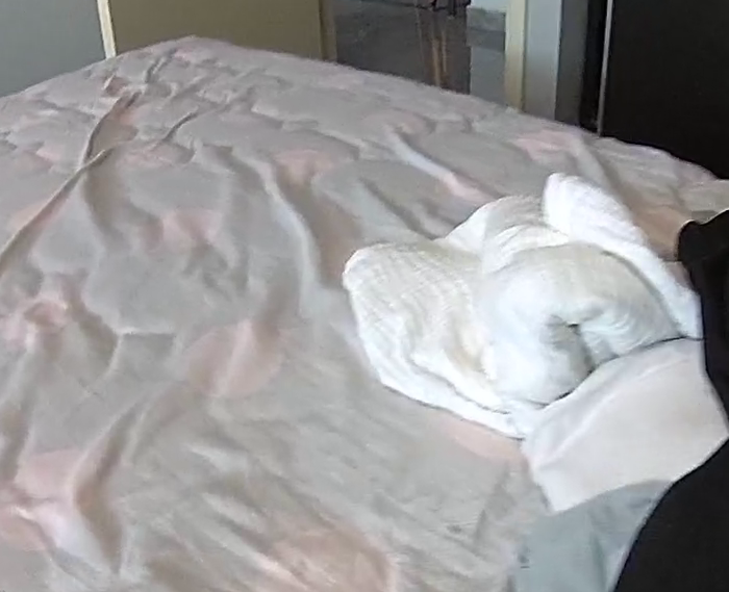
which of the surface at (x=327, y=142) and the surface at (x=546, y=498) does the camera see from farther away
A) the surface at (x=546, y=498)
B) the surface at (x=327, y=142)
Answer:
B) the surface at (x=327, y=142)
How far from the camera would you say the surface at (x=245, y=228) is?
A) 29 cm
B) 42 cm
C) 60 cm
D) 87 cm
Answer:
C) 60 cm
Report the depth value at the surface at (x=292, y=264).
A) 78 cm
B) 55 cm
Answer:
B) 55 cm
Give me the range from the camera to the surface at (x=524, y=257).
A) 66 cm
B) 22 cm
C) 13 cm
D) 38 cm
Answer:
D) 38 cm
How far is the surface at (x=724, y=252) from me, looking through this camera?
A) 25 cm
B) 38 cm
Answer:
B) 38 cm
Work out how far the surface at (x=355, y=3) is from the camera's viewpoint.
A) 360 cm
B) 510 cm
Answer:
A) 360 cm
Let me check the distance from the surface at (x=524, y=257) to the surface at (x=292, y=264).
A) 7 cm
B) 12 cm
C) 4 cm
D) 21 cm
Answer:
D) 21 cm
